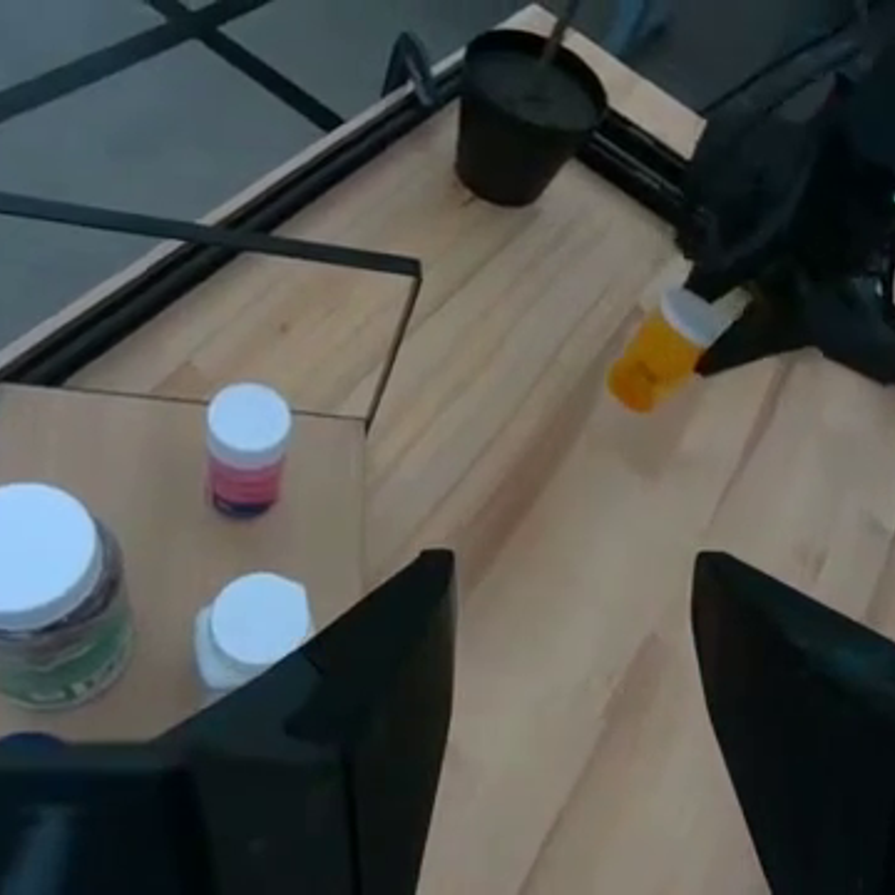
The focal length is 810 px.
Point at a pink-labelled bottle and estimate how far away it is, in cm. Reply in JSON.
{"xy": [247, 418], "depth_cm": 37.8}
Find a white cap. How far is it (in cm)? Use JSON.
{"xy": [21, 538], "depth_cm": 28.1}
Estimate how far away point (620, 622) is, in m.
0.526
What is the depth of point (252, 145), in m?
1.839
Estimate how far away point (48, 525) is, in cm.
28.6
